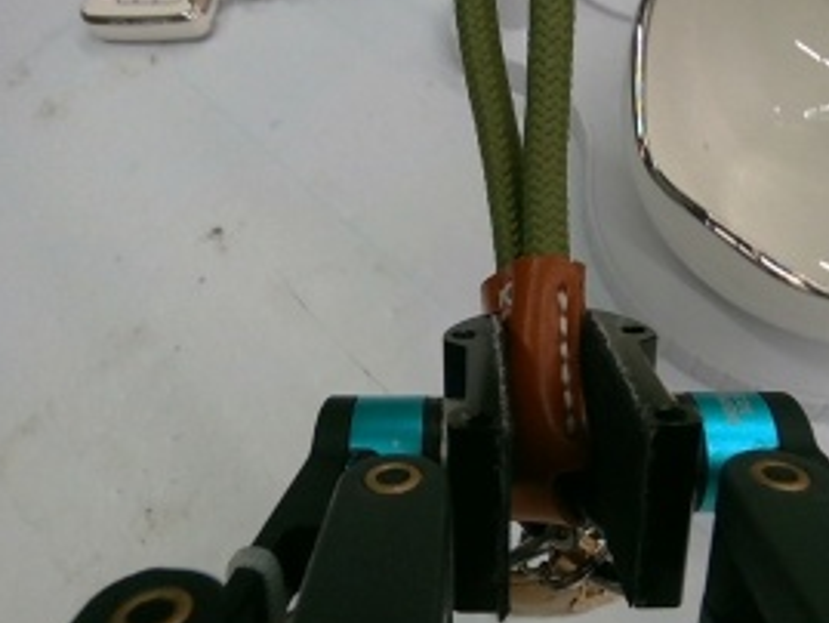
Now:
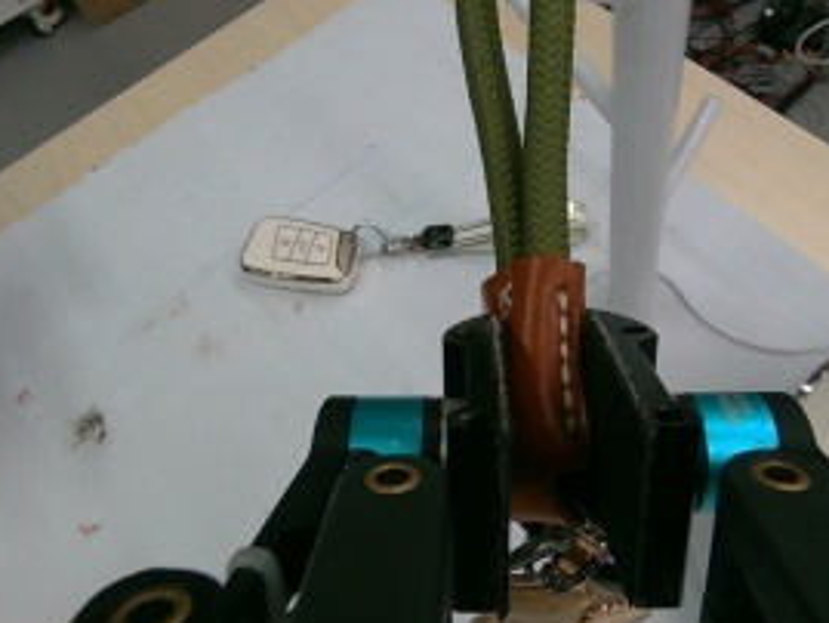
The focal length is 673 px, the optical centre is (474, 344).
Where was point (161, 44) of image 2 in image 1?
out of view
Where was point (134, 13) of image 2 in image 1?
out of view
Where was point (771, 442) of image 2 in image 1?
on the gripper
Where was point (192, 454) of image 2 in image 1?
[33, 215]
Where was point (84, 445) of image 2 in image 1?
out of view
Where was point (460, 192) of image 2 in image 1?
out of view
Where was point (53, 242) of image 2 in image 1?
out of view
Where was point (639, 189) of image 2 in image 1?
out of view
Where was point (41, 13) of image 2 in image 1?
out of view
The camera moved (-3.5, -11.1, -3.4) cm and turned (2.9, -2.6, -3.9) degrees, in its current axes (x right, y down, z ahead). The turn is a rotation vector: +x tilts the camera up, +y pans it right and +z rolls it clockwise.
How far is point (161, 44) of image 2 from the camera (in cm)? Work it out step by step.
Match in image 1: out of view, so can't triangulate
Estimated depth ≈ 153.5 cm
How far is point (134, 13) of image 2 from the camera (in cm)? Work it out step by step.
Match in image 1: out of view, so can't triangulate
Estimated depth ≈ 160.3 cm
